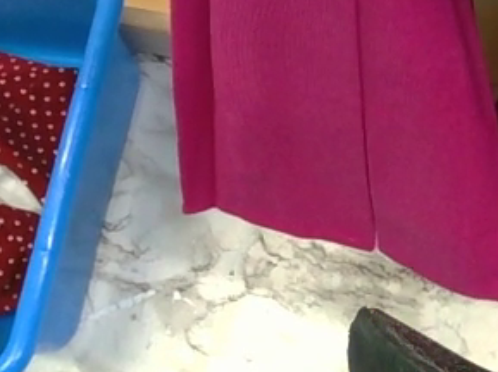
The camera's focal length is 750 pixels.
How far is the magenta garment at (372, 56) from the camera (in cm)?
27.5
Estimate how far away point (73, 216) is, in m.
0.522
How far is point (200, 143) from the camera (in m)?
0.324
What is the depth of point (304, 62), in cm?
25.1
